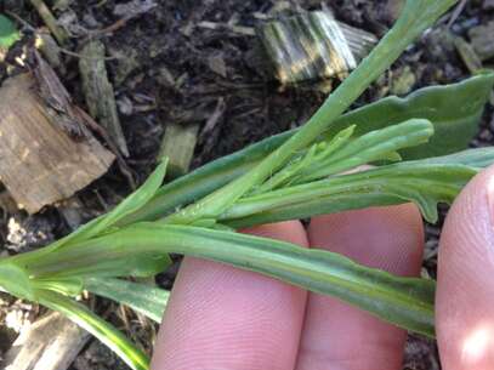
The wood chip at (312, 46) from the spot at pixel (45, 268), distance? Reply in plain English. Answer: 8.3 centimeters
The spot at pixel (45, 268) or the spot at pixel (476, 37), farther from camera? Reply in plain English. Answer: The spot at pixel (476, 37) is further away.
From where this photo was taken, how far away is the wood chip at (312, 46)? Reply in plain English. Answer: Roughly 27.0 centimeters from the viewpoint.
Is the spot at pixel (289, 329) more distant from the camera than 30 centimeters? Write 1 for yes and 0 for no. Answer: 0
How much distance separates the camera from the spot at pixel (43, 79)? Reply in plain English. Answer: I'd estimate 26.2 centimeters.
